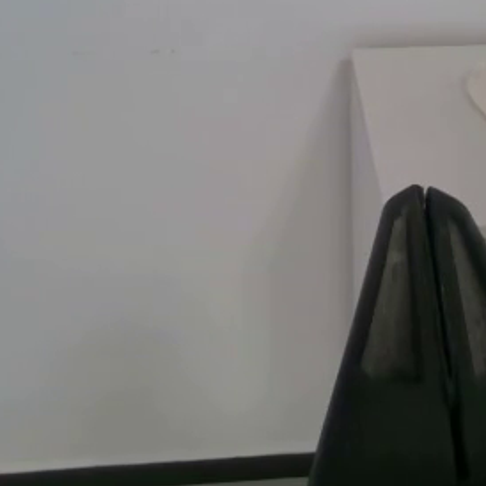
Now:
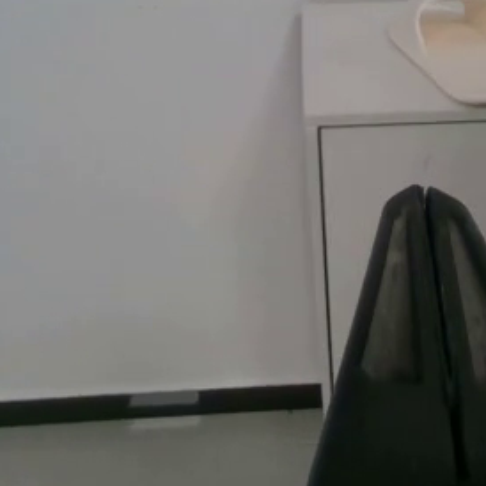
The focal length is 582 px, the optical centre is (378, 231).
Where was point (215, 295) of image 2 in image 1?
[239, 365]
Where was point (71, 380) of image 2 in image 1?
[74, 452]
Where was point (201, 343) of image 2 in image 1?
[221, 414]
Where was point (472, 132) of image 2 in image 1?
out of view
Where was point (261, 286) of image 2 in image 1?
[292, 356]
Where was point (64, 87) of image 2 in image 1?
[70, 141]
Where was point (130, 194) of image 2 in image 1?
[145, 259]
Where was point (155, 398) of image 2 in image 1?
[167, 472]
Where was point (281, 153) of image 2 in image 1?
[322, 214]
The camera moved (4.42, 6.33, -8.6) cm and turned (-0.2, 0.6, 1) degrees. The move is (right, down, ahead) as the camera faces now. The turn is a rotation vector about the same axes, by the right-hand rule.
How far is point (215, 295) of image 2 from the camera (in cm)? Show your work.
Same point in image 1: (239, 365)
Lens distortion: small
Corrected for the turn = (239, 365) rotated by (0.2, -0.6, -1) degrees = (235, 366)
Shift in y = 366 - 295 = 71 px
Pixels from centre = 366 - 231 = 135 px
Depth = (focal length * move down - pixels from centre * move ahead) / shift = (582 * 6.33 - 135 * (-8.6)) / 71 = (3684.06 - (-1161)) / 71 = 4845.06 / 71 = 68.2 cm
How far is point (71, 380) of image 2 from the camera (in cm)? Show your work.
Same point in image 1: (74, 452)
Lens distortion: small
Corrected for the turn = (74, 452) rotated by (0.2, -0.6, -1) degrees = (71, 456)
Shift in y = 456 - 380 = 76 px
Pixels from centre = 456 - 231 = 225 px
Depth = (focal length * move down - pixels from centre * move ahead) / shift = (582 * 6.33 - 225 * (-8.6)) / 76 = (3684.06 - (-1935)) / 76 = 5619.06 / 76 = 73.9 cm
